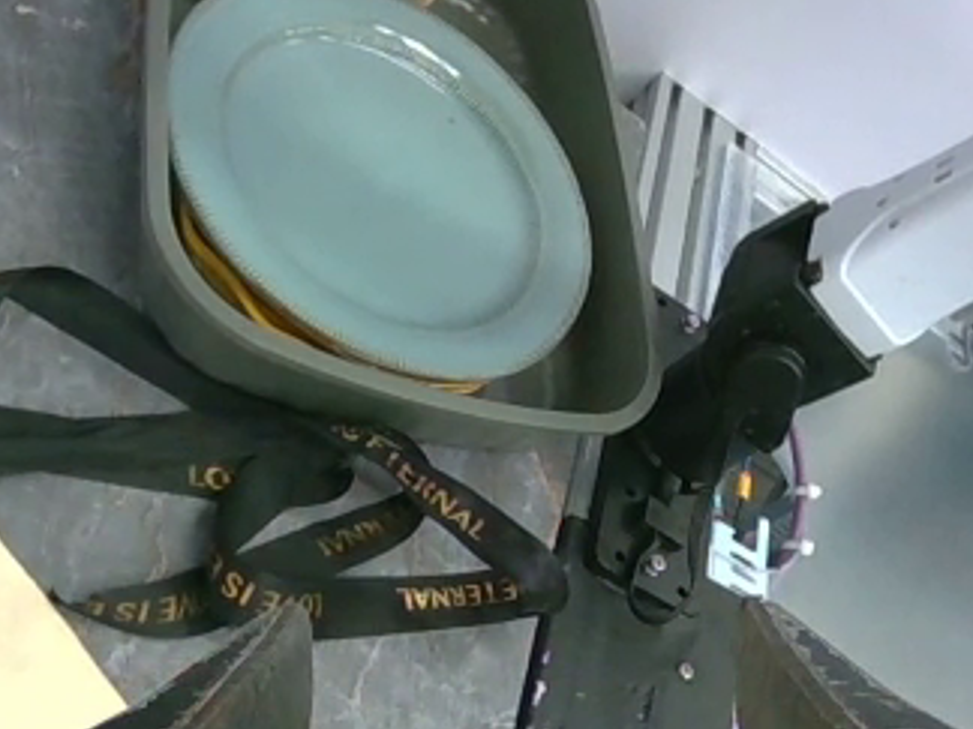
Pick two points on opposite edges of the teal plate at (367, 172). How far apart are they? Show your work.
Real span ≈ 21.9 cm
Opposite edges: (184, 21), (569, 329)
Span in the image = √((569 − 184)² + (329 − 21)²) = 493 px
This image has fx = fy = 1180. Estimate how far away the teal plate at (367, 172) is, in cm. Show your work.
Distance = focal length × real span / span in the image = 1180 × 21.9 / 493 = 52.4 cm
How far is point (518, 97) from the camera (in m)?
0.619
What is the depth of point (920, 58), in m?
0.783
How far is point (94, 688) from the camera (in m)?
0.409
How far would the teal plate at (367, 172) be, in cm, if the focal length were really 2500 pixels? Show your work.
Distance = focal length × real span / span in the image = 2500 × 21.9 / 493 = 111.1 cm
